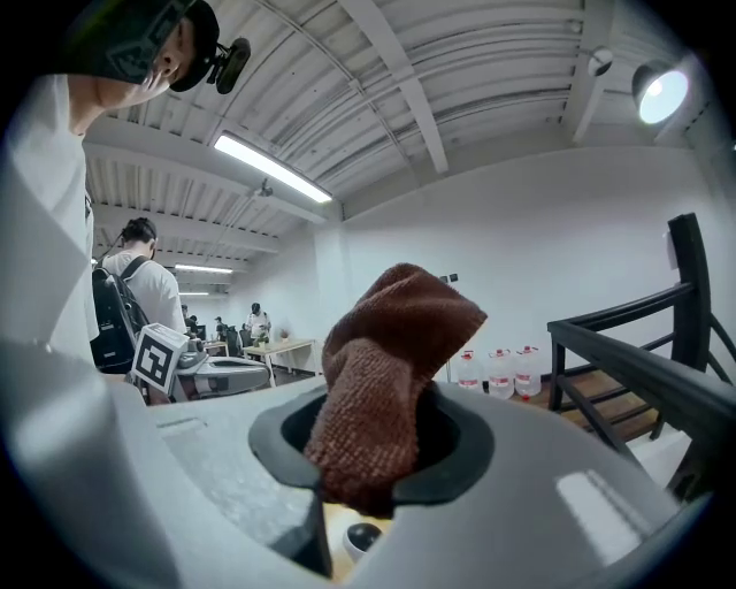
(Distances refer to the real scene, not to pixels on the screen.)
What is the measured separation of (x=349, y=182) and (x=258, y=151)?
1582mm

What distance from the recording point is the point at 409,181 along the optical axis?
213.2cm

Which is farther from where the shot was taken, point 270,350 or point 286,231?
point 286,231

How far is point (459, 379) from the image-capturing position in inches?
71.28

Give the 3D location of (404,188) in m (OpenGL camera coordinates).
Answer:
(0.474, 1.407, -2.180)

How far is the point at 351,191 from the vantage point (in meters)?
2.56

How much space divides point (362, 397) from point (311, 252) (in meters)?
3.47

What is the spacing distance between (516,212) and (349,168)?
2.14 meters

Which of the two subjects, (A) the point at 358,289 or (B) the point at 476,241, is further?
(A) the point at 358,289

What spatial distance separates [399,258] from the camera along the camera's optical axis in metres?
2.33

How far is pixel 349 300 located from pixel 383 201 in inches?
60.53

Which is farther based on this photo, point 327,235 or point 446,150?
point 327,235

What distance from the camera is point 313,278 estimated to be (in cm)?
319.7

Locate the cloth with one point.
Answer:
[385, 374]

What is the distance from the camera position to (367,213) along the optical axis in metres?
2.54

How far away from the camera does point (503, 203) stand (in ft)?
5.29

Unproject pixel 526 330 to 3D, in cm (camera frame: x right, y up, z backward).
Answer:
(174.7, -45.5, -153.9)

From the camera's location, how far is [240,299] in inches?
190.44
